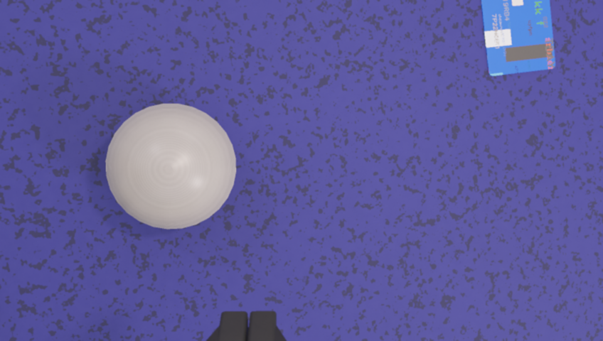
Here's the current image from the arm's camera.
Operator: i need the depth for the card @ (518, 35)
[millimeters]
Robot: About 324 millimeters
Operator: Give the depth of the point at (363, 1) relative to the camera. [millimeters]
Robot: About 300 millimeters
Operator: Distance of the point at (129, 301) from the lens (millimeters)?
Robot: About 278 millimeters
Operator: what's the real distance the card @ (518, 35) to the ball @ (171, 165)
[millimeters]
Robot: About 257 millimeters
Operator: How far is the point at (568, 182) located from the point at (107, 24) (millimeters)?
Robot: About 331 millimeters
